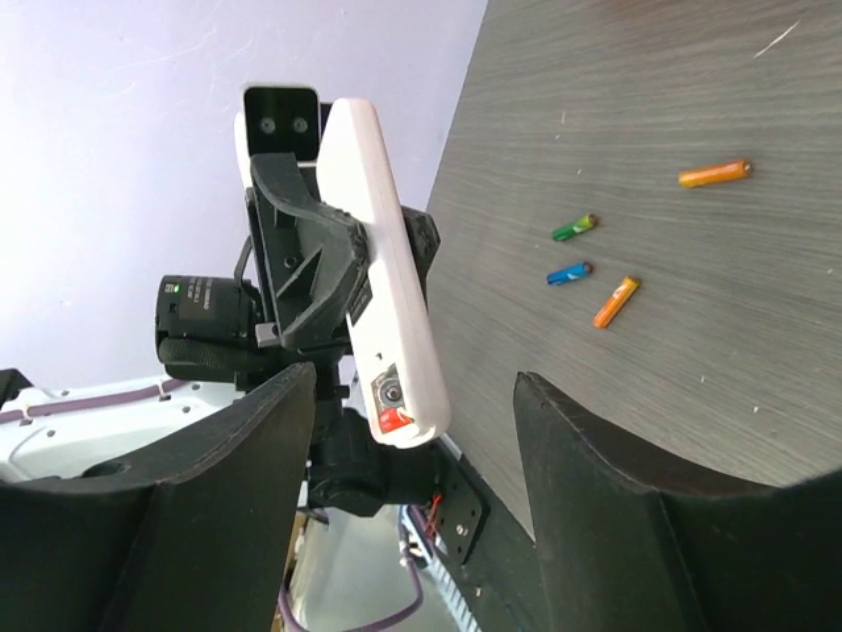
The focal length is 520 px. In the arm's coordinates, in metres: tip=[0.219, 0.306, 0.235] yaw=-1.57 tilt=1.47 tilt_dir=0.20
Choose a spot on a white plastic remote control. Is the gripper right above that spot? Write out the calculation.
White plastic remote control: at (396, 356)
Where the gripper would land: (831, 454)
Gap right in the image ≈ -0.019 m
Gap up in the image ≈ 0.015 m
Image right, in the arm's axes = (cos(yaw), sin(yaw)) = (cos(-1.57), sin(-1.57)) = (0.001, -1.000)
Image up, in the arm's axes = (-sin(yaw), cos(yaw)) = (1.000, 0.001)
Move = gap right × image right + gap up × image up = -0.019 × (0.001, -1.000) + 0.015 × (1.000, 0.001) = (0.015, 0.019) m
New position = tip + move = (0.219, 0.306) + (0.015, 0.019) = (0.234, 0.325) m
Distance to move = √(0.015² + 0.019²) = 0.024 m
Lined up (within 0.02 m)? 0.024 ≥ 0.02, so no
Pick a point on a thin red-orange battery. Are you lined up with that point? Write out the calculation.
Thin red-orange battery: at (738, 170)
Where the gripper would land: (831, 454)
Gap right in the image ≈ 0.012 m (measured in the arm's xy plane; from this camera angle, the point appears left of the landing spot)
Gap up in the image ≈ 0.159 m
Image right, in the arm's axes = (cos(yaw), sin(yaw)) = (cos(-1.57), sin(-1.57)) = (0.001, -1.000)
Image up, in the arm's axes = (-sin(yaw), cos(yaw)) = (1.000, 0.001)
Move = gap right × image right + gap up × image up = 0.012 × (0.001, -1.000) + 0.159 × (1.000, 0.001) = (0.159, -0.012) m
New position = tip + move = (0.219, 0.306) + (0.159, -0.012) = (0.378, 0.294) m
Distance to move = √(0.159² + (-0.012)²) = 0.159 m
Lined up (within 0.02 m)? 0.159 ≥ 0.02, so no
